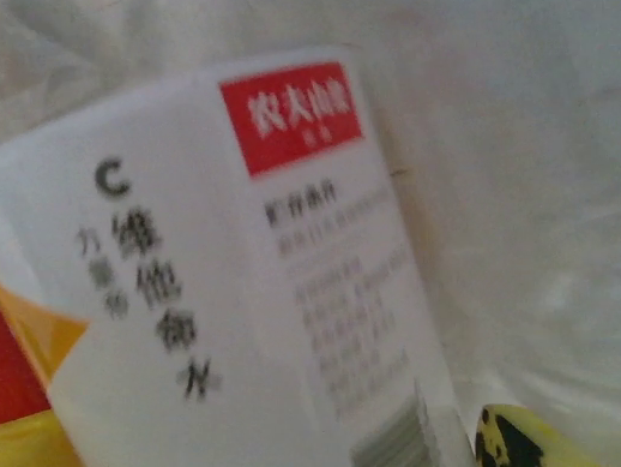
Q: delta depth pixel (x=1, y=348) vs pixel (x=333, y=373)?
Options: 2.0 inches | 1.2 inches
A: 1.2 inches
Q: Estimate depth: pixel (x=556, y=355).
Options: 4.1 inches | 1.4 inches | 0.9 inches | 2.4 inches
A: 4.1 inches
Q: What distance is there between pixel (x=245, y=31) and pixel (x=396, y=300)?
Options: 5.0 inches | 2.7 inches
A: 2.7 inches
